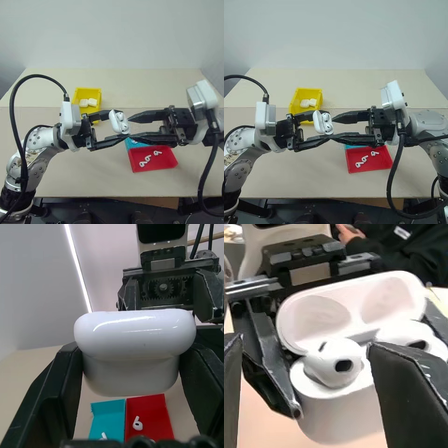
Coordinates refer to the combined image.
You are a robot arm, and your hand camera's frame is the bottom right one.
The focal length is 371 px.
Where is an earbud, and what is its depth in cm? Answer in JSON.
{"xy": [333, 361], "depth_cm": 11.9}
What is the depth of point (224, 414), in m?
0.067
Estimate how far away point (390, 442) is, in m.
0.090
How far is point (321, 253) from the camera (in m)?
0.160
